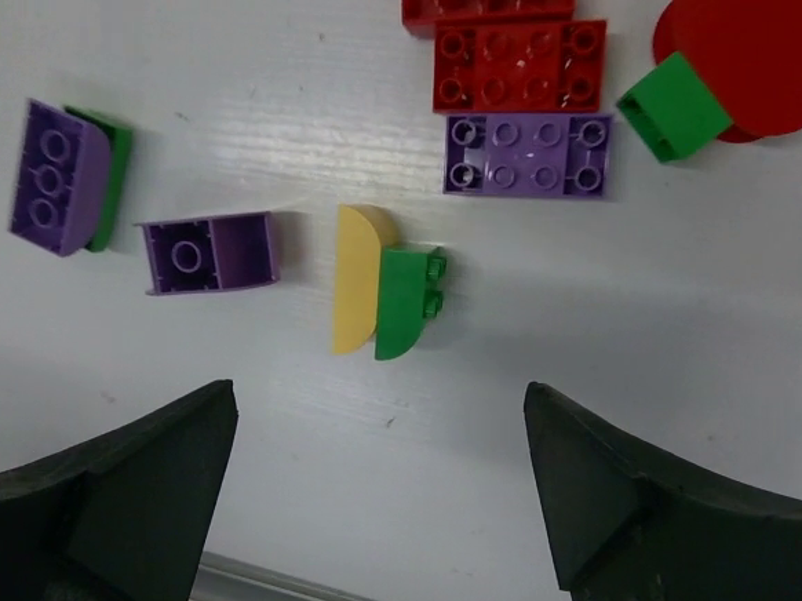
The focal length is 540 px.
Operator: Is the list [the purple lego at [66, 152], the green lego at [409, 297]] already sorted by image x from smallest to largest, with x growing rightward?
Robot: yes
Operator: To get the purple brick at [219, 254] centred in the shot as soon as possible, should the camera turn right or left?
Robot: left
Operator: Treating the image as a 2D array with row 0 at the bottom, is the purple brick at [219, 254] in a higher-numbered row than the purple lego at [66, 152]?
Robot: no
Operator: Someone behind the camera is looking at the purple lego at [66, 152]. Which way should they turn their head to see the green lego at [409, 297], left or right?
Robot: right
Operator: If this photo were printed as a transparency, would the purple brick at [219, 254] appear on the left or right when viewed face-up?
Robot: left
